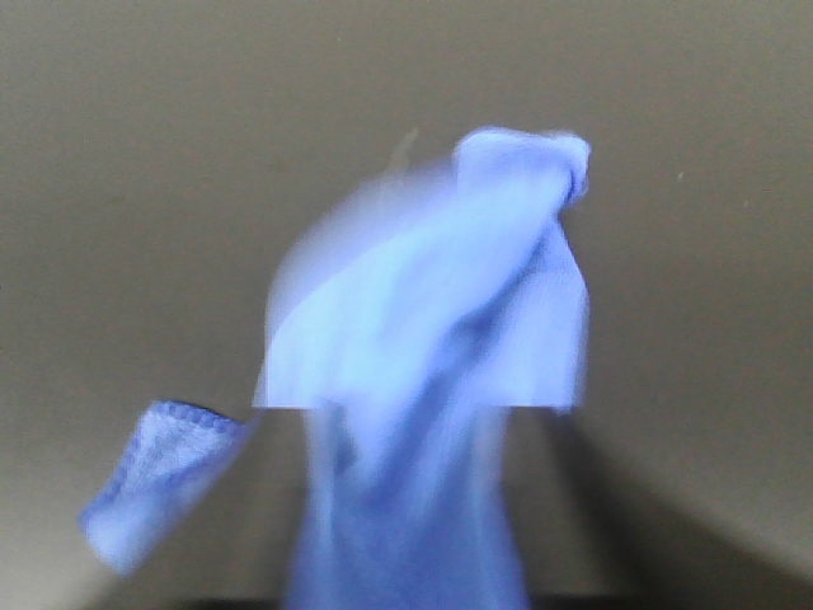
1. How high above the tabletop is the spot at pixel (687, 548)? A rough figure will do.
approx. 13cm
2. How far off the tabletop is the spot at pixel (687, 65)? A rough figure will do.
approx. 0cm
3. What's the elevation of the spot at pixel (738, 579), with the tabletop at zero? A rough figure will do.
approx. 13cm
